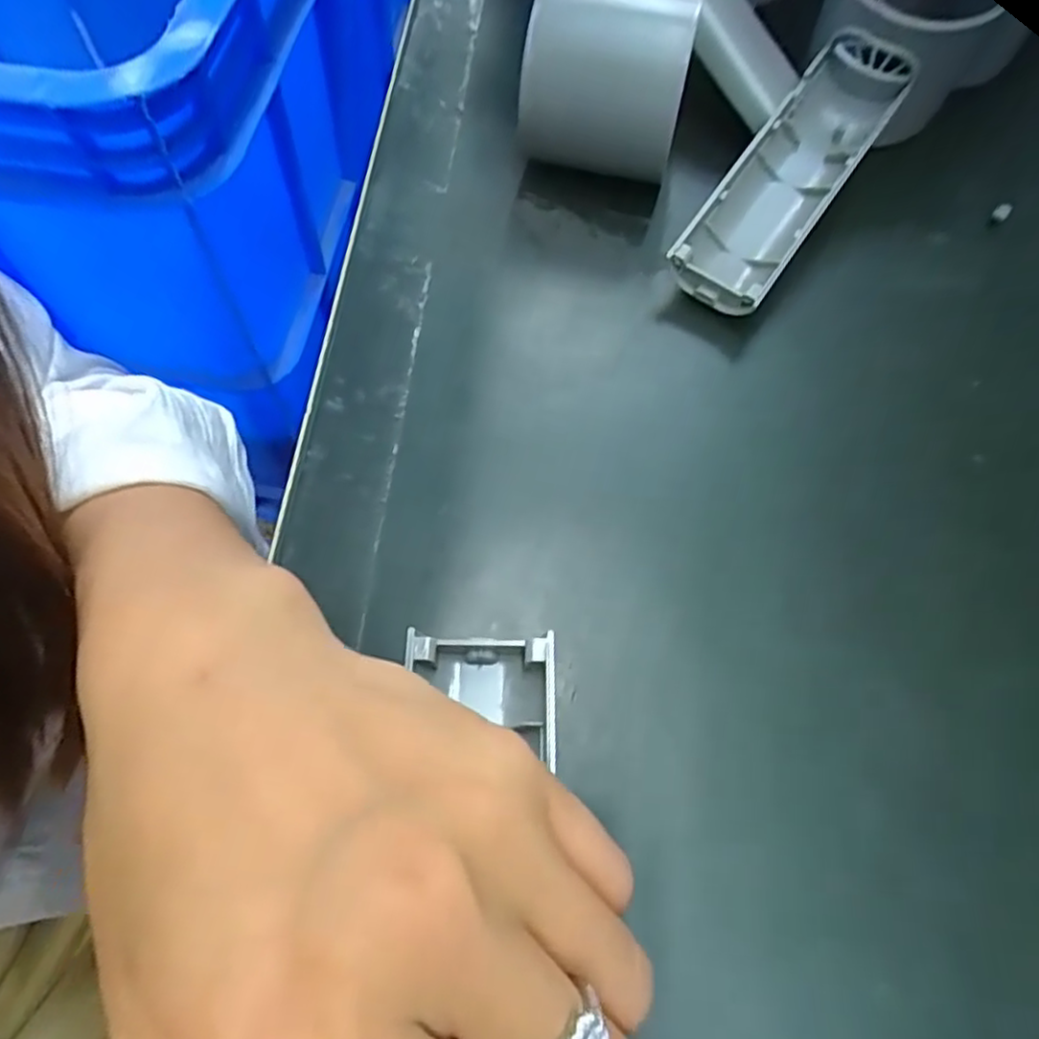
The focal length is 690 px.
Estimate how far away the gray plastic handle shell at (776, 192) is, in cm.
23.0
